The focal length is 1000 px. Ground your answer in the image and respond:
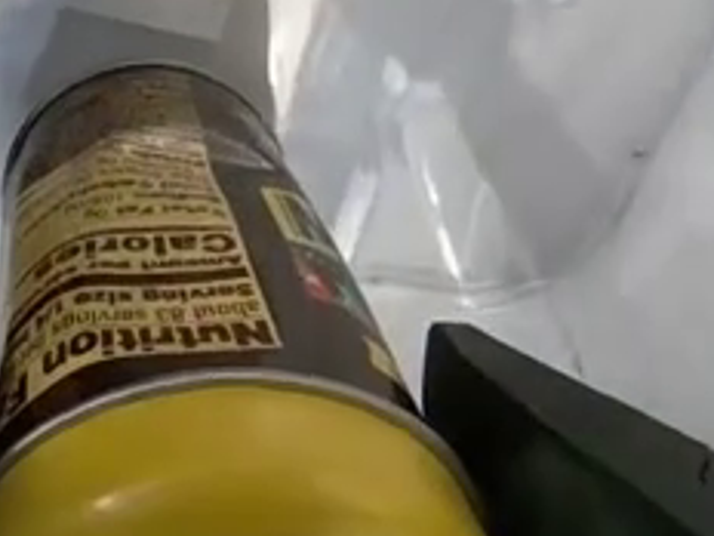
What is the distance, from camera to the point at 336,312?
97mm

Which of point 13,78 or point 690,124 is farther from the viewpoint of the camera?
point 690,124

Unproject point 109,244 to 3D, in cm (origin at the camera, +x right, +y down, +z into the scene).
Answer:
(-2.6, -0.2, 10.2)

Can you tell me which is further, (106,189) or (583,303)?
(583,303)

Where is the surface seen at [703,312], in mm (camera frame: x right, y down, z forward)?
(71, 9, 235)

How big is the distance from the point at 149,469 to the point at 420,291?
0.151m

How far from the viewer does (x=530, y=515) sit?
0.289 feet

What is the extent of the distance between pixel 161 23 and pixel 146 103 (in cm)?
2.8

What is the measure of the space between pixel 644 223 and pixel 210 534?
162 mm

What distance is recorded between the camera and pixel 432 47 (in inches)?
7.26

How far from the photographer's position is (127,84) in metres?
0.161

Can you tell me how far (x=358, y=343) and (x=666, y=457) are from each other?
26 mm

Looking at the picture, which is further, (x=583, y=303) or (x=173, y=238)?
(x=583, y=303)

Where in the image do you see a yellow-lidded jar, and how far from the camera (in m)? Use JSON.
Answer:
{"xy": [189, 472], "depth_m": 0.071}

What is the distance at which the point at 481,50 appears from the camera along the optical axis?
18.6 centimetres

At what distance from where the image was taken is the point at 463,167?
0.662ft

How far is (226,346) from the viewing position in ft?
0.272

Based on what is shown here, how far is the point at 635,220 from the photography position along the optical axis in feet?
0.709
